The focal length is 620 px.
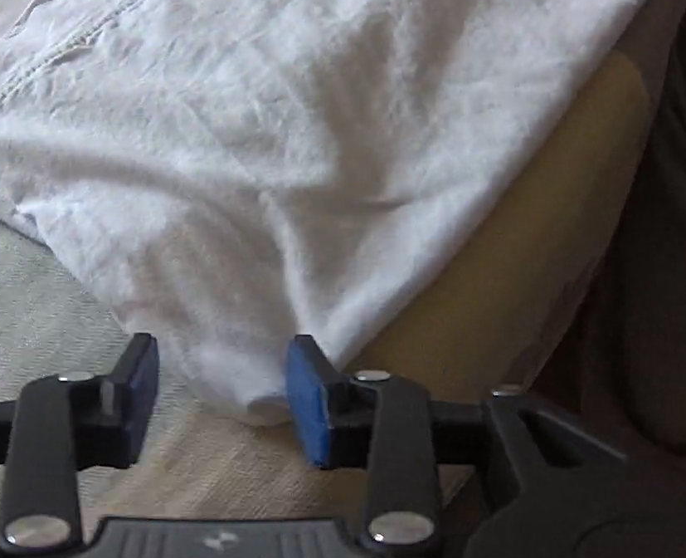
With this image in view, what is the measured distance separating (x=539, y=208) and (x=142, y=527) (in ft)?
0.544

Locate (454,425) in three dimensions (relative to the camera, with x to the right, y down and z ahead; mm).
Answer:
(19, 25, 101)

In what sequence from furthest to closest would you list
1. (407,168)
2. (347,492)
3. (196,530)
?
(407,168), (347,492), (196,530)

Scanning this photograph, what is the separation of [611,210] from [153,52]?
0.641 ft

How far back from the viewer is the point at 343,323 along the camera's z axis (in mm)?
177

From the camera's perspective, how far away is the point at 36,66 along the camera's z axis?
9.62 inches

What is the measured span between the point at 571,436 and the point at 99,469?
14.3 cm

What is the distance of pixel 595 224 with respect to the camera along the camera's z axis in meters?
0.220

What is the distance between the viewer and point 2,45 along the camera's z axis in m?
0.262

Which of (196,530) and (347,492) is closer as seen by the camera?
(196,530)

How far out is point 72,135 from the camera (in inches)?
8.58

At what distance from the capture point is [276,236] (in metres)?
0.189

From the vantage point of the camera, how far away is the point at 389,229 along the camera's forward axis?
0.624 feet

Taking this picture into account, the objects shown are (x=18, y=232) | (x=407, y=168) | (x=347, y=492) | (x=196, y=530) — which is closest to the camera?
(x=196, y=530)

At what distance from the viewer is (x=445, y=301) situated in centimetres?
18.5

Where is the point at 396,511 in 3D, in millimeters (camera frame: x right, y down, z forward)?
(7, 28, 71)

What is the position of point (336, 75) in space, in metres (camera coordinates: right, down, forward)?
(-0.001, -0.070, 0.208)

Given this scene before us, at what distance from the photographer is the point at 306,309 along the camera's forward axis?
0.595ft

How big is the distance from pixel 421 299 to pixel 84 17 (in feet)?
0.674

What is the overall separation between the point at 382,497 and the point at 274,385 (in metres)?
0.097

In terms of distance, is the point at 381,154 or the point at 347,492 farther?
the point at 381,154

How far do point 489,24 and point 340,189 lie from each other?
93 millimetres
